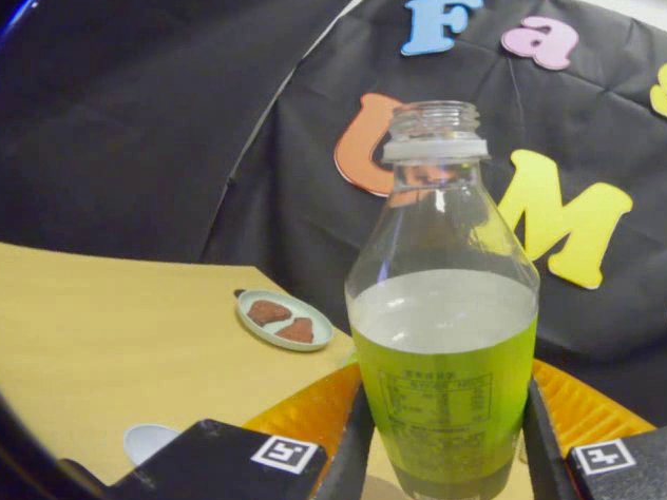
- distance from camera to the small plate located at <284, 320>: 75.3 centimeters.
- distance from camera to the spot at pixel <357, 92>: 93.0 centimeters.
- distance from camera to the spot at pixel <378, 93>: 90.2 centimeters.
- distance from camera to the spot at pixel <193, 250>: 112.3 centimeters.
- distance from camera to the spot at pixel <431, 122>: 9.4 centimeters.
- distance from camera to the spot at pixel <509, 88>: 73.3 centimeters.
